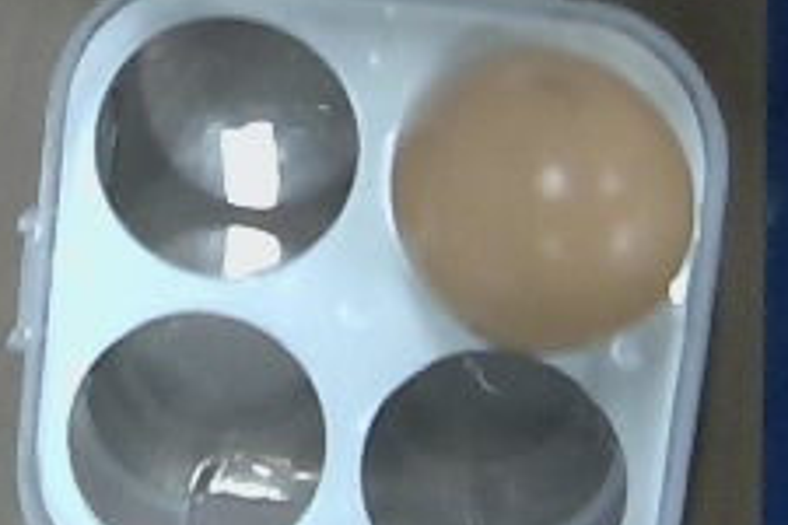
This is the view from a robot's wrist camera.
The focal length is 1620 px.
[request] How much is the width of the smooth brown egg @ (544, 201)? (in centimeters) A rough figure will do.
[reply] I'd say 4 cm.
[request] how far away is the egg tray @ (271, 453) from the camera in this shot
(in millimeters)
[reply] The egg tray @ (271, 453) sits about 264 mm away.
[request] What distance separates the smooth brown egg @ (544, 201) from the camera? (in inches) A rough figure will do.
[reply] Close to 8 in.
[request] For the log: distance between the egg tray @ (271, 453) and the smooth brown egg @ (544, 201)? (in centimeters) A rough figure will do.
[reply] Approximately 8 cm.
